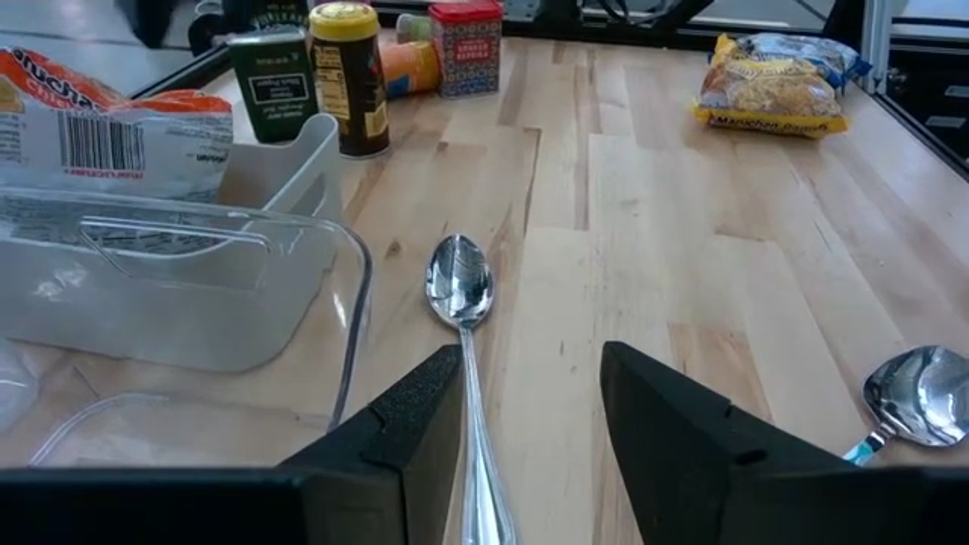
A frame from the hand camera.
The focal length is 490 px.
Going 0.16 metres along the direction the fingers point: short of the packet located at (762, 96) still?
Answer: yes
need to line the fingers up with the packet located at (762, 96), which way, left or right?
Answer: right
How much do the fingers need to go left or right to get in line with the spoon located at (916, 388)?
Answer: right: 0.191 metres
What's the remaining forward stroke to the spoon located at (916, 388)?
Answer: about 0.101 metres
